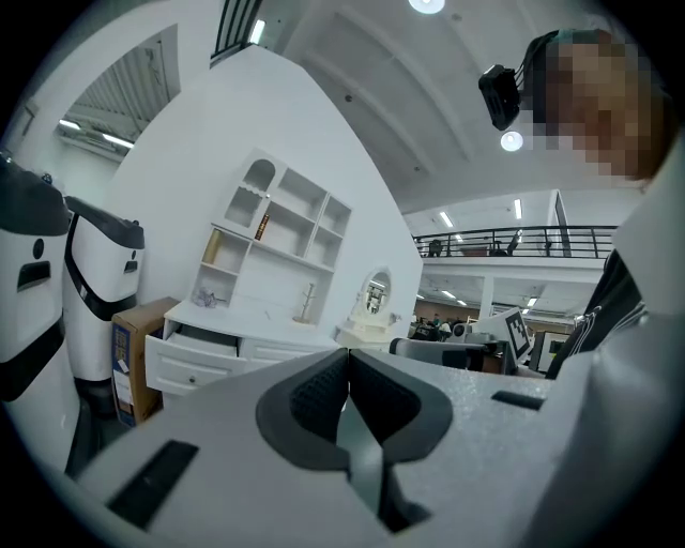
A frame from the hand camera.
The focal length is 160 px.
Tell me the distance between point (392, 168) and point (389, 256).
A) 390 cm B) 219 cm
A) 390 cm

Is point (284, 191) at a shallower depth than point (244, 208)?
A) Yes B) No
B) No

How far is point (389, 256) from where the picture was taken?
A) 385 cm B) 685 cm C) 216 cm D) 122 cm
C) 216 cm

